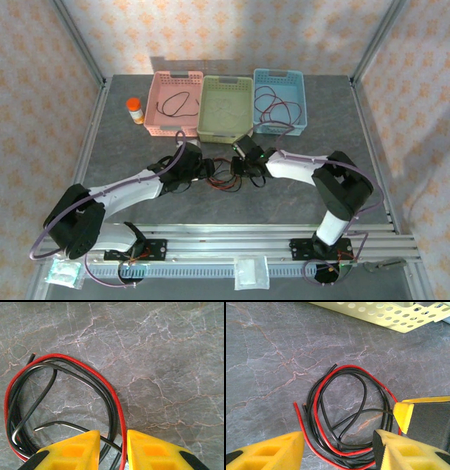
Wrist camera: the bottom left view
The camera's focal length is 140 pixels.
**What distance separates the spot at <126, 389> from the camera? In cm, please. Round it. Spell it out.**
eleven centimetres

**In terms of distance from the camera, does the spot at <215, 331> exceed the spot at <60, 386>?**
no

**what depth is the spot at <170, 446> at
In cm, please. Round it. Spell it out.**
seven centimetres

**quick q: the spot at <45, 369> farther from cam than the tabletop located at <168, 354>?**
yes

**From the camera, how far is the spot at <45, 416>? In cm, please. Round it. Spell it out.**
thirteen centimetres

